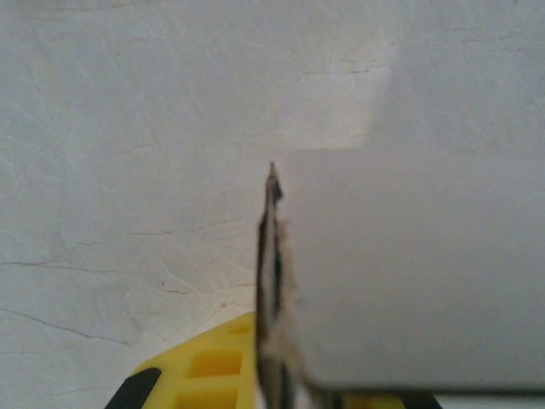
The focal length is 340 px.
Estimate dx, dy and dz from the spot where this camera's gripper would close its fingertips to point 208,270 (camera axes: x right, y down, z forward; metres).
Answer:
(-0.024, -0.010, 0.038)

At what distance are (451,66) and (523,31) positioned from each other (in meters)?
0.039

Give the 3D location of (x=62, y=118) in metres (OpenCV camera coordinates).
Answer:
(-0.078, -0.033, 0.126)

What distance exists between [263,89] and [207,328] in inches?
3.84

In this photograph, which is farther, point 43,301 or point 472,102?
point 472,102

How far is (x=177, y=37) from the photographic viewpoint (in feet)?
0.433

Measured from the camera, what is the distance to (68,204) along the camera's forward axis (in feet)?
0.412

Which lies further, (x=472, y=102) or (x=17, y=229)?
(x=472, y=102)

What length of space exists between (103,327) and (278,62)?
0.124 m

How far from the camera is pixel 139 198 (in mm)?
129

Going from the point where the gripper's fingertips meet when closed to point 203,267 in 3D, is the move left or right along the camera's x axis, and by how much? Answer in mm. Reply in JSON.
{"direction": "left", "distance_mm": 26}

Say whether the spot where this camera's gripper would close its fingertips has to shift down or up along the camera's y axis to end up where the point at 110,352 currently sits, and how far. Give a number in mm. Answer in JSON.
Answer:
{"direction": "down", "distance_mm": 20}

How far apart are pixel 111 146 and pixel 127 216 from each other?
0.091ft

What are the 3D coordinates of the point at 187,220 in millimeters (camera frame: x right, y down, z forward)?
(-31, 6, 130)

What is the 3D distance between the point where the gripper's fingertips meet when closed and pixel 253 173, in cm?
6.3

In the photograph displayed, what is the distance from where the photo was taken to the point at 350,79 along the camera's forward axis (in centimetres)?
13.9

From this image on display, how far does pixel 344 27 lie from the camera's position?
5.50 inches

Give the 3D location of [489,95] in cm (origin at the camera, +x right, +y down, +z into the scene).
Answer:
(9.8, -4.8, 14.6)

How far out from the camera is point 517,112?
147 mm

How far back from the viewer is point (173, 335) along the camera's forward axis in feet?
0.421

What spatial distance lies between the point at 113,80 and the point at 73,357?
10.6cm

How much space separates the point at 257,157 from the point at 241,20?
0.056 m

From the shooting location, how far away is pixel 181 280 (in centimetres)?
12.9

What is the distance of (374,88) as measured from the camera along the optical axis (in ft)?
0.460
